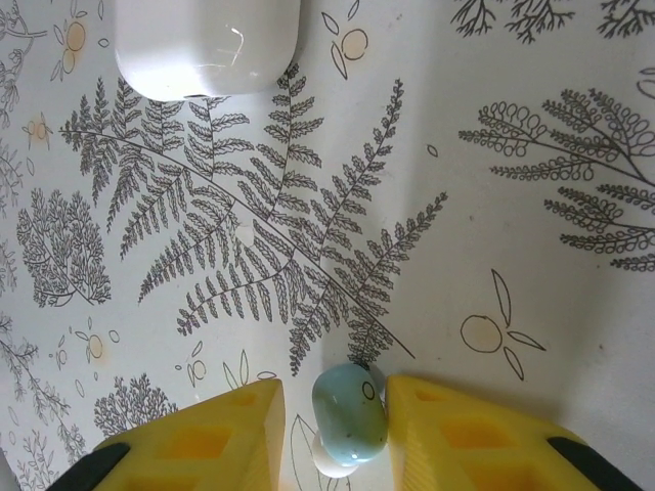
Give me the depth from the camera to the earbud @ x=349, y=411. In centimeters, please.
9.1 cm
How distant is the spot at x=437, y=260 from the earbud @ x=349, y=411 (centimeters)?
4.0 cm
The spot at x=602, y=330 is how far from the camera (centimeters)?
7.4 cm
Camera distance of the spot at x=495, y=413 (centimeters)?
7.2 cm
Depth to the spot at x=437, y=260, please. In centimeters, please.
8.9 cm
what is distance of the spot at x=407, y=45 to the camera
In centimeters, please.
9.0 cm
